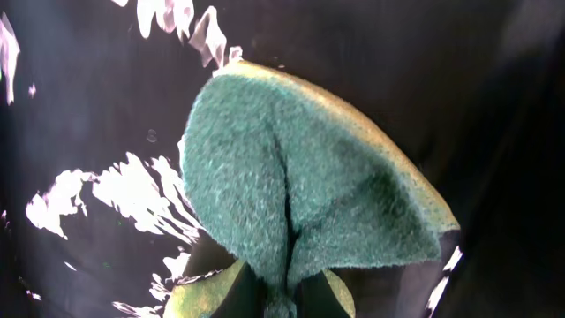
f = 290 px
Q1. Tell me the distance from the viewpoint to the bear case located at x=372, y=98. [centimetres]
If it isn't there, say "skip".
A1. skip

Q2. how far is point x=483, y=231 from the green sponge located at x=291, y=191 in real life
[centimetres]
If it isn't there, say "skip".
A2. I get 7 centimeters.

Q3. distance camera point x=391, y=40
[centimetres]
A3. Its depth is about 8 centimeters.

Q4. Give the depth of point x=403, y=185 relative to the camera. [centimetres]
A4. 8 centimeters.

